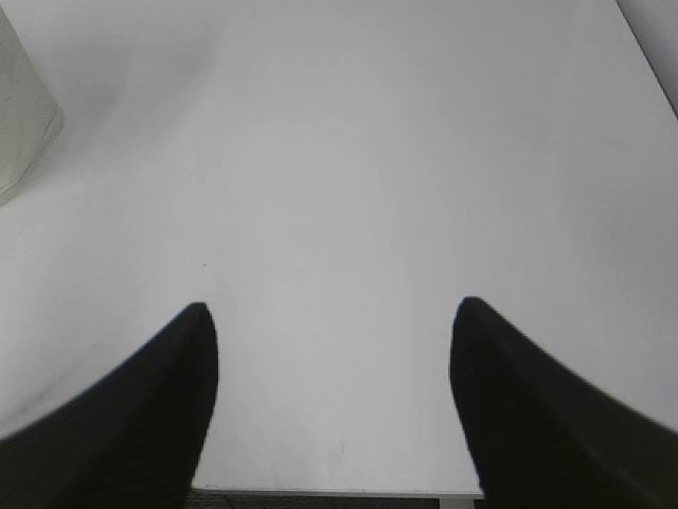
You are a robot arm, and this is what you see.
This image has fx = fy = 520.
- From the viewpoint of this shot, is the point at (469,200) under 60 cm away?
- yep
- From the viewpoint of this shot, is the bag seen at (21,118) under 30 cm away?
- nope
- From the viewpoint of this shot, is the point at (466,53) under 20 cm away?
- nope
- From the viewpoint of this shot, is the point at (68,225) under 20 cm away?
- nope
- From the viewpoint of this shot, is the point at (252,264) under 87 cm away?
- yep
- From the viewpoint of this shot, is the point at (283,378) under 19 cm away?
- nope
